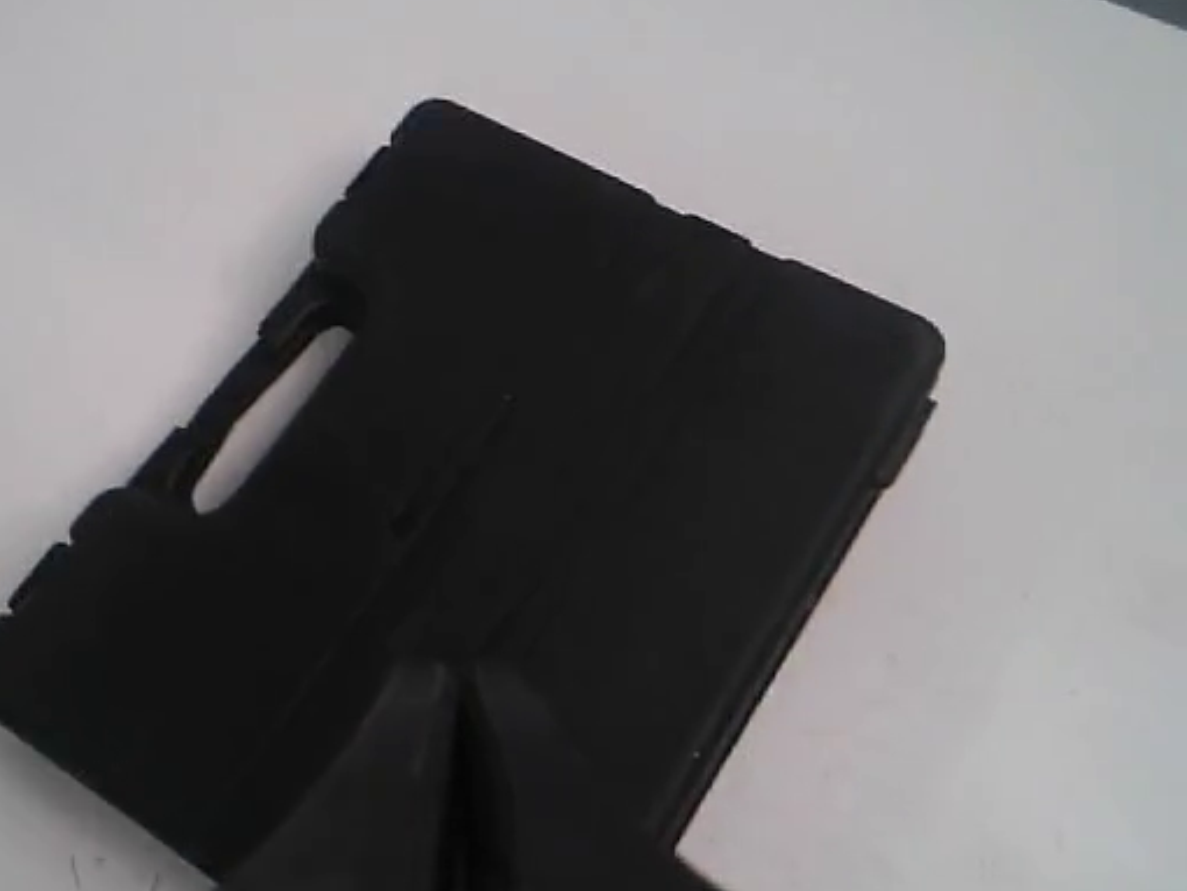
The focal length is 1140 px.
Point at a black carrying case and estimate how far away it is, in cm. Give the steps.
Position in the image: (606, 433)
Endpoints: (276, 825), (652, 198)
Apparent size = sqrt((652 - 276)^2 + (825 - 198)^2) = 731 px
Physical size: about 24.2 cm
Depth = focal length * physical size / apparent size = 1140 * 24.2 / 731 = 37.7 cm
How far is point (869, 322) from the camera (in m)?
0.377
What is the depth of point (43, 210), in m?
0.485
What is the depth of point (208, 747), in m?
0.345
